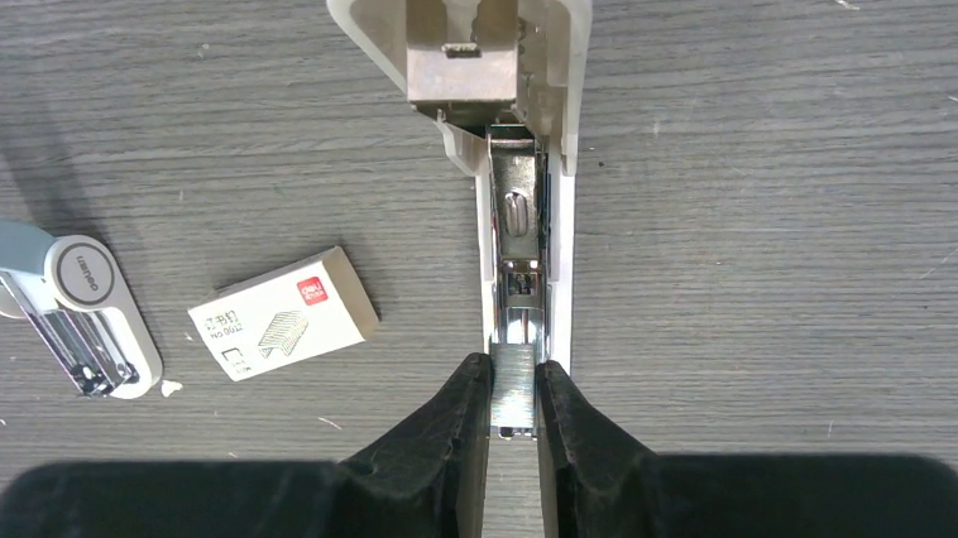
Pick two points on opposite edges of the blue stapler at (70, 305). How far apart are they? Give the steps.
Actual size ≈ 3.6 cm
Edges: (41, 338), (115, 258)
Size in pixels = √((115 − 41)² + (338 − 258)²) = 109 px
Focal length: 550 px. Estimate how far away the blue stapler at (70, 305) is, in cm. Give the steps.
Distance from the camera = focal length × actual size / size in pixels = 550 × 3.6 / 109 = 18.2 cm
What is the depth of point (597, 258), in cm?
18.0
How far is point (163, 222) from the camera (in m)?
0.185
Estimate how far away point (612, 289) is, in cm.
18.4
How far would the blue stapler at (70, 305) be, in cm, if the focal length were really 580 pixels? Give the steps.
Distance from the camera = focal length × actual size / size in pixels = 580 × 3.6 / 109 = 19.2 cm
